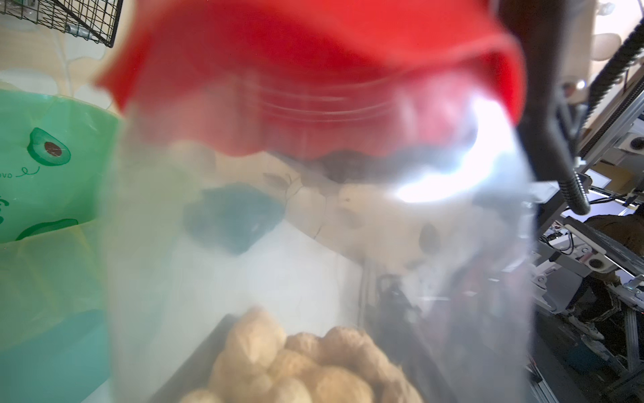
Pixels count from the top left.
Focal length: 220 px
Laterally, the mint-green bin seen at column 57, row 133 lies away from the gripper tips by 31.4 cm left.
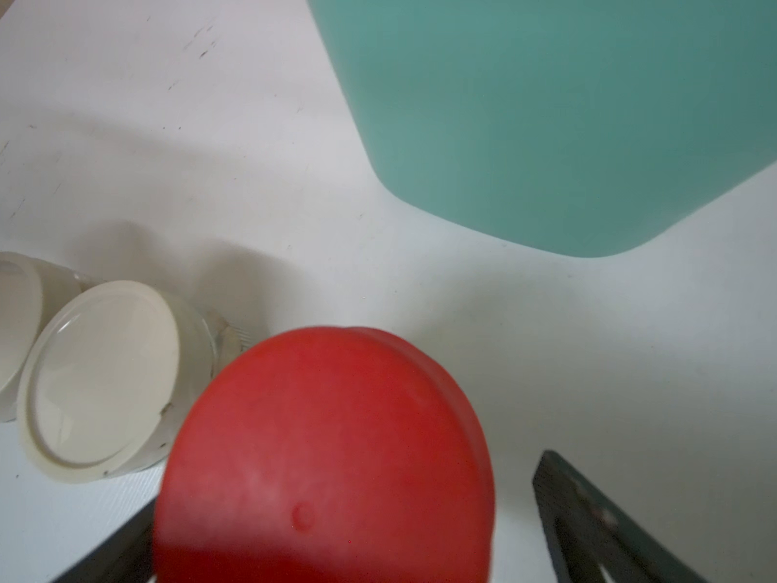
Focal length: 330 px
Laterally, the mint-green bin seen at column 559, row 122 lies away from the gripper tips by 5.6 cm right.
